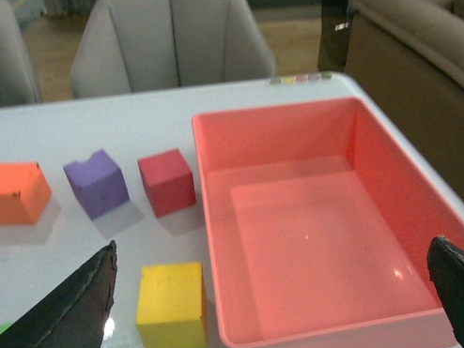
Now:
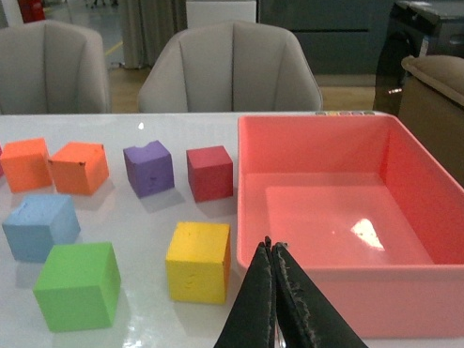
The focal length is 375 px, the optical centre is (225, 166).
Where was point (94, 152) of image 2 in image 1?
[28, 175]
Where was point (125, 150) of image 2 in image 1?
[65, 168]
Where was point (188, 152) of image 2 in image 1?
[139, 162]
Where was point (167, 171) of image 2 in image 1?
[119, 186]
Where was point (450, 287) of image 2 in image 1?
[443, 323]
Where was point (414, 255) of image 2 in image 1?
[391, 255]
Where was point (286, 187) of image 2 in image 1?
[251, 184]
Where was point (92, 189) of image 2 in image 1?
[35, 216]
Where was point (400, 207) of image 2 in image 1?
[371, 197]
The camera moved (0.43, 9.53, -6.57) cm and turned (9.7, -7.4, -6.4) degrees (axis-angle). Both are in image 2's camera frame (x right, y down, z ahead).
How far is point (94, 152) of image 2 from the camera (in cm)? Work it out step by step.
Match in image 1: (28, 175)
Lens distortion: small
With the camera's turn undone = (28, 175) rotated by (-9.7, 7.4, 6.4) degrees = (81, 218)
Parallax in y = 218 − 152 = 66 px
Pixels from centre = 218 − 166 = 52 px
Depth = (focal length × move down − pixels from centre × move ahead) ÷ parallax = (375 × 9.53 − 52 × (-6.57)) ÷ 66 = (3573.75 − (-341.64)) ÷ 66 = 3915.39 ÷ 66 = 59.3 cm
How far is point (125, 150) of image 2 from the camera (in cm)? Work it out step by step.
Match in image 1: (65, 168)
Lens distortion: small
With the camera's turn undone = (65, 168) rotated by (-9.7, 7.4, 6.4) degrees = (115, 216)
Parallax in y = 216 − 150 = 66 px
Pixels from centre = 216 − 166 = 50 px
Depth = (focal length × move down − pixels from centre × move ahead) ÷ parallax = (375 × 9.53 − 50 × (-6.57)) ÷ 66 = (3573.75 − (-328.5)) ÷ 66 = 3902.25 ÷ 66 = 59.1 cm
